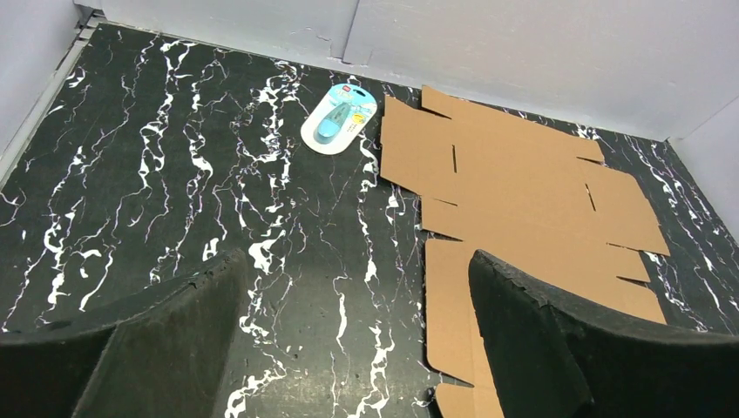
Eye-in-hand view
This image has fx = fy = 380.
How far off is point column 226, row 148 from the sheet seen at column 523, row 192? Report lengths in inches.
Straight line: 17.5 in.
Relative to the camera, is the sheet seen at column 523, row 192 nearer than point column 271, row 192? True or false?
False
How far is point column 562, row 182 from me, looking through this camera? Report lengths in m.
Somewhere near 0.635 m.
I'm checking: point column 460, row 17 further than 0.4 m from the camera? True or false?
True
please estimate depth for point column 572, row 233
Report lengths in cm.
Around 57.2 cm.
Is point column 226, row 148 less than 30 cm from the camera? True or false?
False
